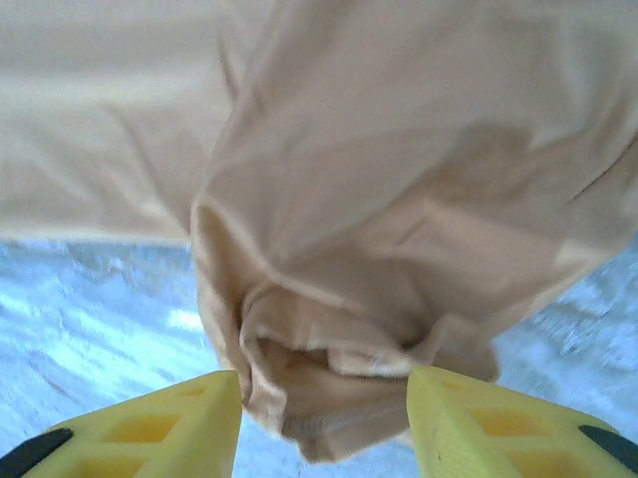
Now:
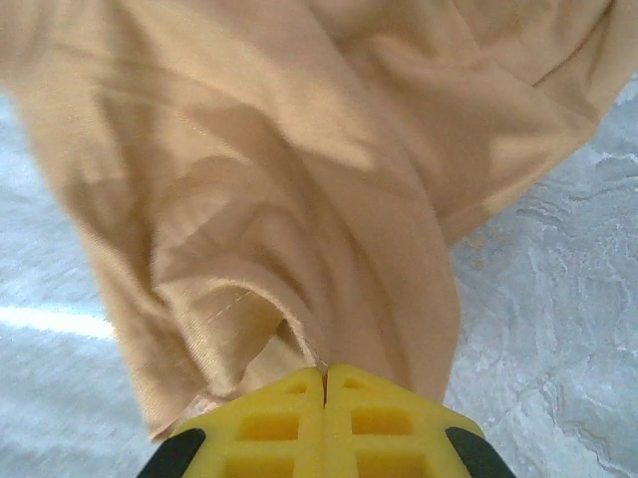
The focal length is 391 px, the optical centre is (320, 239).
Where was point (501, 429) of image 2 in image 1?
out of view
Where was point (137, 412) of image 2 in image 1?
out of view
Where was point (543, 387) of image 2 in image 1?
out of view
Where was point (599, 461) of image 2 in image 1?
out of view
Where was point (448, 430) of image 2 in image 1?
on the gripper
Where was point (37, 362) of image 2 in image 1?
out of view
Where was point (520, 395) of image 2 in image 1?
out of view
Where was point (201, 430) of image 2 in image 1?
on the gripper
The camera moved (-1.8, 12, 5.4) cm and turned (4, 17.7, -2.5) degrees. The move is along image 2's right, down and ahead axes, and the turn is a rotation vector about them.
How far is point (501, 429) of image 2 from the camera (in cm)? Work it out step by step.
Match in image 1: out of view, so can't triangulate
Depth: about 14.4 cm
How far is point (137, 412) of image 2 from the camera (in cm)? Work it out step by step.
Match in image 1: out of view, so can't triangulate
Depth: about 12.5 cm
